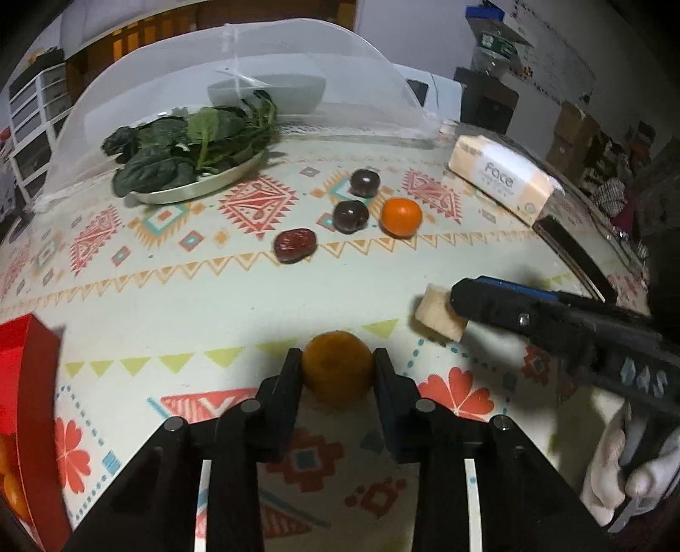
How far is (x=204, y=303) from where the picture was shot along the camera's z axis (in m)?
0.148

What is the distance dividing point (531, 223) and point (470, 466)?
279 millimetres

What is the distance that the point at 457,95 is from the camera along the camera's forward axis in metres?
0.712

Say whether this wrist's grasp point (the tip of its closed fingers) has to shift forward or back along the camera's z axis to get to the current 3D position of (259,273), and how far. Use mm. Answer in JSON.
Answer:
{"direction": "forward", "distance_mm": 36}

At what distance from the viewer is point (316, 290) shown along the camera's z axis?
0.163 metres

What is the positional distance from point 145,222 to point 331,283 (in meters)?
0.185

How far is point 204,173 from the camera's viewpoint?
0.217 meters

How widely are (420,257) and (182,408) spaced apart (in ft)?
0.619

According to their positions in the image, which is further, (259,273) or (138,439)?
(259,273)

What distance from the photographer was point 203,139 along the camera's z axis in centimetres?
19.5

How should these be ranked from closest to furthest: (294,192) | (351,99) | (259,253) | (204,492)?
1. (204,492)
2. (259,253)
3. (294,192)
4. (351,99)

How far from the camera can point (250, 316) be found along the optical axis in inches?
5.79

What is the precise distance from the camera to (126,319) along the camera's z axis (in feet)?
0.431

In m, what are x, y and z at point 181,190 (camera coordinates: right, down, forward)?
(-0.141, -0.088, 0.193)

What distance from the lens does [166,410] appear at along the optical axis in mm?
105

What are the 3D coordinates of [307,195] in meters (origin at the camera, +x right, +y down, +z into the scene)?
(-0.028, -0.085, 0.228)

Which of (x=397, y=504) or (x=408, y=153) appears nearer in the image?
(x=397, y=504)

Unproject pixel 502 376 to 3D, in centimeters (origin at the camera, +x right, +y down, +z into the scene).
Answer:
(10.5, 5.7, 13.7)

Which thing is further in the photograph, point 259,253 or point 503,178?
point 503,178

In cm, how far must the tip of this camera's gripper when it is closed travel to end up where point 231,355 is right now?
5.8

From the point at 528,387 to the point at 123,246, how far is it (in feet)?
1.104

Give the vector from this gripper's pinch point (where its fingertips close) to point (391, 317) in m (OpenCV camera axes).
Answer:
(0.033, -0.017, 0.027)

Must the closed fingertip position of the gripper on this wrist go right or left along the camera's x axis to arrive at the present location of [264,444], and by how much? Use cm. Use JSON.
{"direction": "left", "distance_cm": 2.2}

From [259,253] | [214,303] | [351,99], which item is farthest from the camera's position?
[351,99]

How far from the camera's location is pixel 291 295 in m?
0.159

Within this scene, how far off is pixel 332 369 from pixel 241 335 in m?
0.064

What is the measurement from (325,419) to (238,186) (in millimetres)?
219
